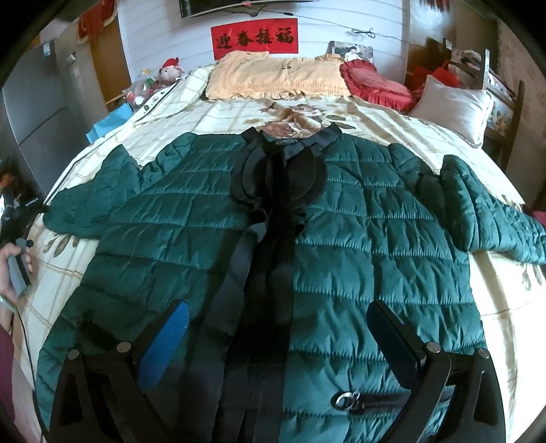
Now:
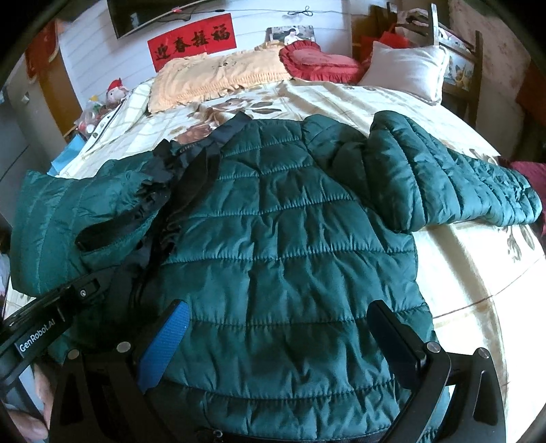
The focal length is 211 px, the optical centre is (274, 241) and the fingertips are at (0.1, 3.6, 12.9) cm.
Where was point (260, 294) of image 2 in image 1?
[384, 278]
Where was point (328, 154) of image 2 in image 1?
[415, 182]
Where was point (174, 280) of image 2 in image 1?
[310, 257]
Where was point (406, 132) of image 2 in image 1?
[470, 178]
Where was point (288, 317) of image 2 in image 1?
[404, 298]
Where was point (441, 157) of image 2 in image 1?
[488, 201]
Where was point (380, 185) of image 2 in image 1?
[454, 215]
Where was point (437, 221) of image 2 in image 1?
[485, 247]
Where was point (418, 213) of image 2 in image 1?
[475, 239]
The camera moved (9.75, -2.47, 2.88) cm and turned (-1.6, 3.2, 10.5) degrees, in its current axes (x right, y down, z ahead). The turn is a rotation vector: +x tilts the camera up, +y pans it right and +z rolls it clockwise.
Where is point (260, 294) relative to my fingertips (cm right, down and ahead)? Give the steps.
Match in image 1: (384, 278)
Lens distortion: too large to triangulate
Estimated depth ≈ 13.6 cm
Right of the camera = (x − centre x) × depth ÷ focal length = (260 − 274) × 13.6 ÷ 211 = -0.9 cm
Down from the camera = (y − centre y) × depth ÷ focal length = (294 − 241) × 13.6 ÷ 211 = 3.4 cm
Offset = (right, down, depth) − fingertips = (-0.9, 3.4, 13.6) − (0.1, 3.6, 12.9) = (-1.0, -0.2, 0.7) cm
Would the fingertips close on that exact spot? maybe
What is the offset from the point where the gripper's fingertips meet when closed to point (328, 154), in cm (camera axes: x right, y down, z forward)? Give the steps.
Match in image 1: (415, 182)
Lens distortion: too large to triangulate
Estimated depth ≈ 20.4 cm
Right of the camera ≈ 5.6 cm
Down from the camera ≈ -9.2 cm
Offset = (right, down, depth) − fingertips = (5.6, -9.2, 20.4) − (0.1, 3.6, 12.9) = (5.5, -12.8, 7.5) cm
Would the fingertips close on that exact spot? no
